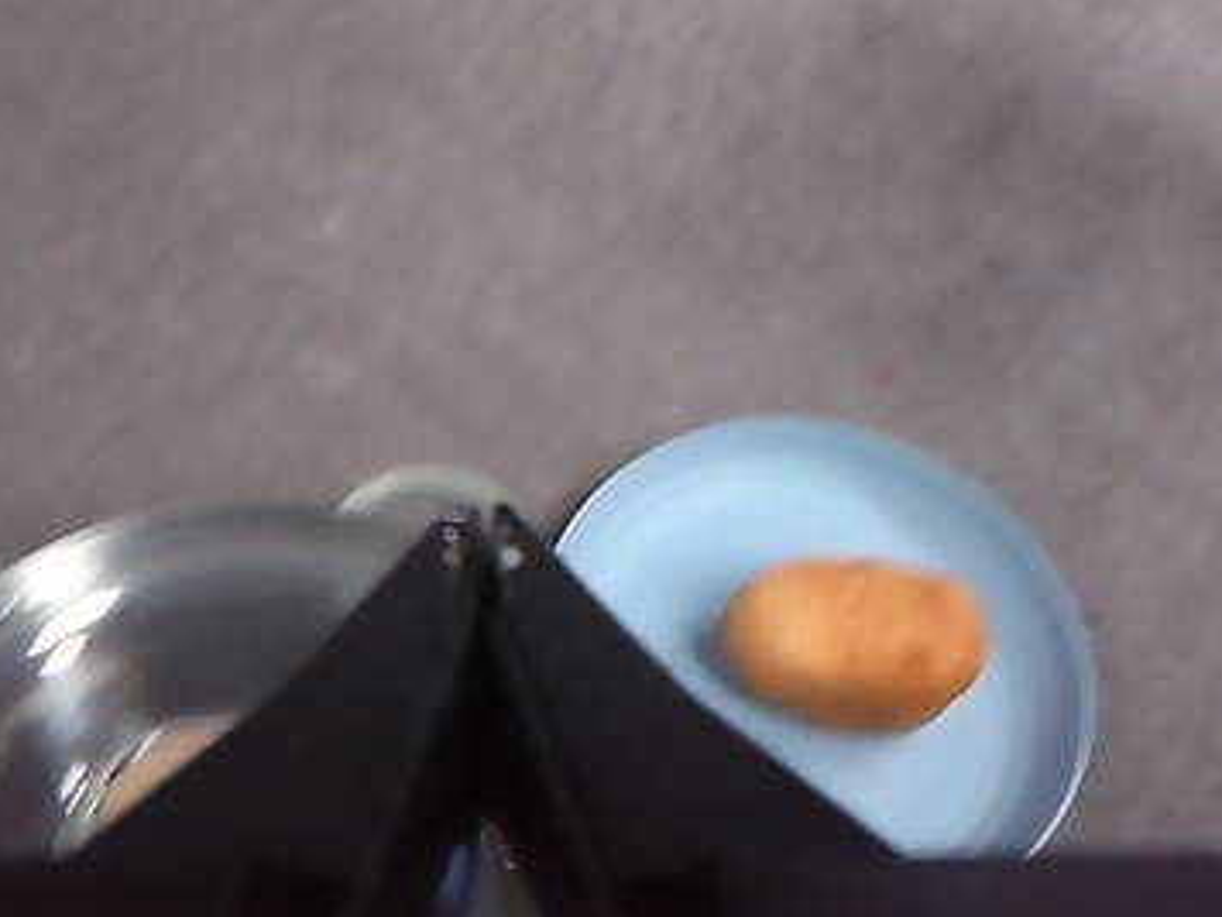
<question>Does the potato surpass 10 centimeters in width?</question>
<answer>No</answer>
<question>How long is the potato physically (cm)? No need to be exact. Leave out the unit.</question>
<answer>9</answer>
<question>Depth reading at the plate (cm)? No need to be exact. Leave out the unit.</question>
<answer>55</answer>
